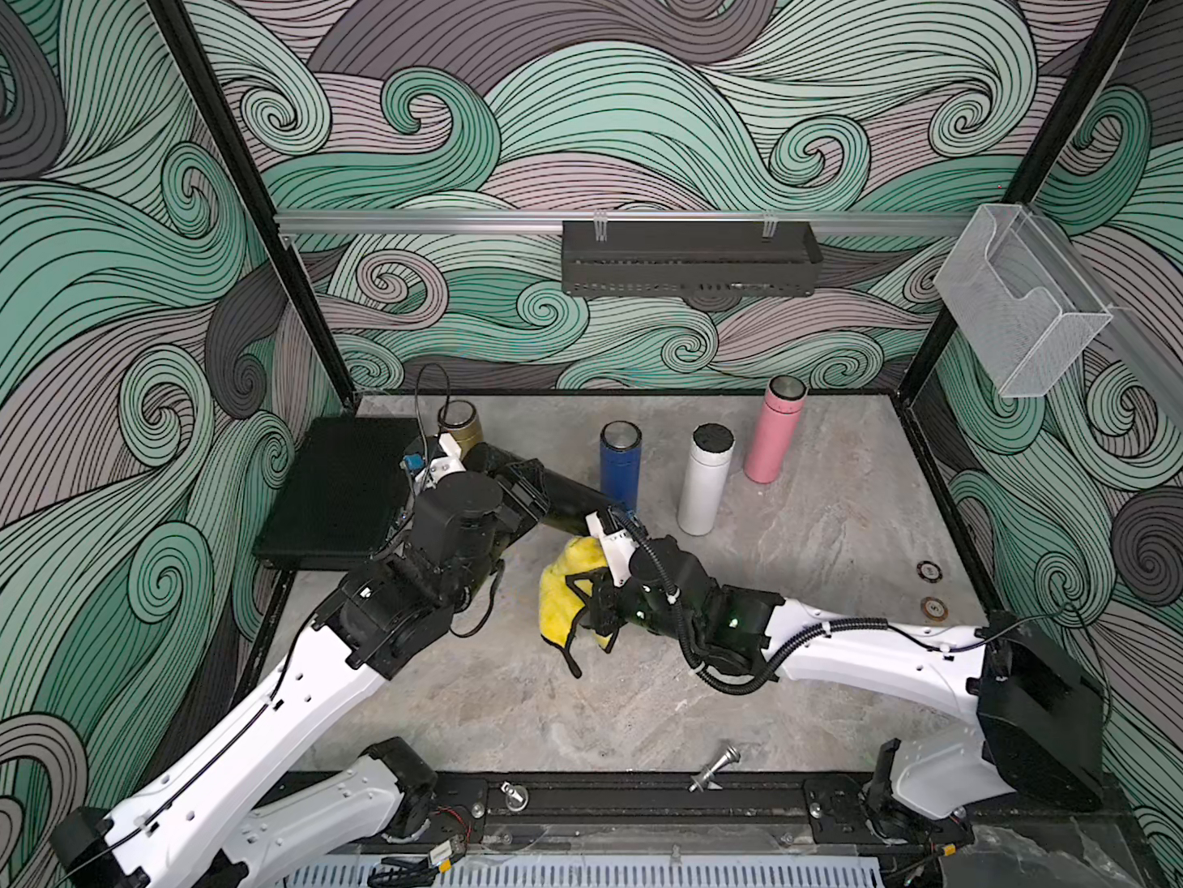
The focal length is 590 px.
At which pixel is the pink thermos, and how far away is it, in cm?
(774, 432), 99.7 cm
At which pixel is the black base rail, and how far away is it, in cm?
(476, 812), 74.3 cm
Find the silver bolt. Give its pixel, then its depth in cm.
(731, 755), 77.1 cm
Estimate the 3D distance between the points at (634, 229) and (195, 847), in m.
0.90
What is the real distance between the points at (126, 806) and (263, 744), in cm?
9.0
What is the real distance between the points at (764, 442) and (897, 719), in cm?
44.8
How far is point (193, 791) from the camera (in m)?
0.40
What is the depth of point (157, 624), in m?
0.76
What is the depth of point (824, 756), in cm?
79.9
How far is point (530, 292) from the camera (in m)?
1.10
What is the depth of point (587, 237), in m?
0.96
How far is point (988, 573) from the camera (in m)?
1.03
